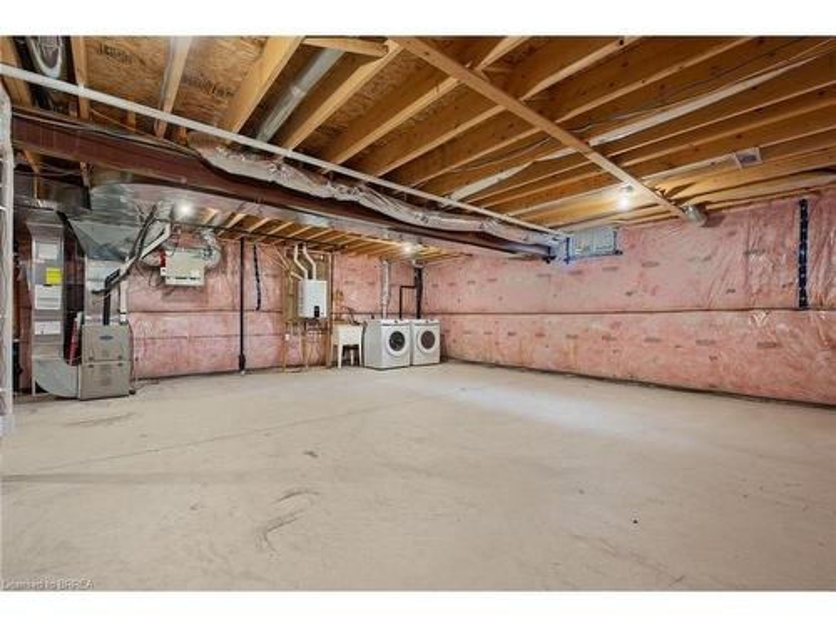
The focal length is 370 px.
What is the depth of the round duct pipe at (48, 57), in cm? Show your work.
Edges: (48, 35), (48, 77)
Actual span ≈ 19.9 cm
Apparent span = 77 - 35 = 42 px
Depth = focal length × actual span / apparent span = 370 × 19.9 / 42 = 175.3 cm
